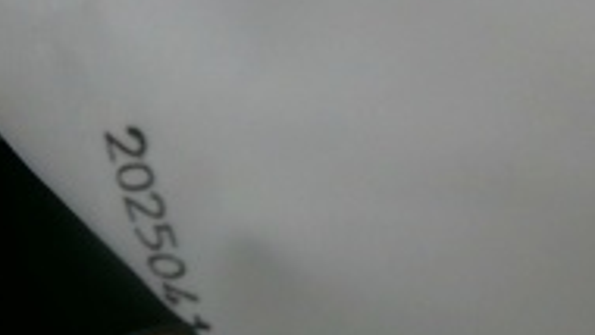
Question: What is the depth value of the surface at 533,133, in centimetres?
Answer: 5.4 centimetres

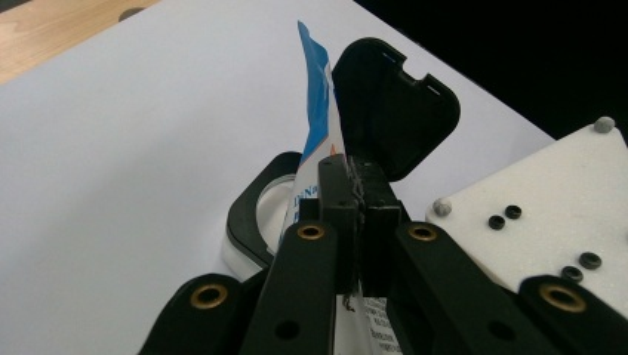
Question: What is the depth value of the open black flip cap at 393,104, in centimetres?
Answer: 18.0 centimetres

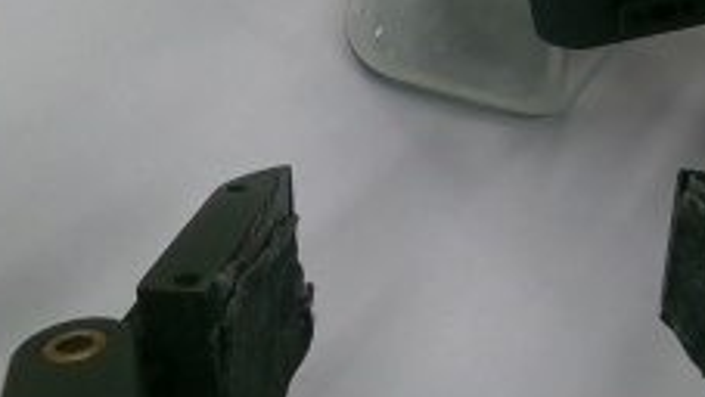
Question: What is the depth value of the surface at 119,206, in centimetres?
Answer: 16.1 centimetres

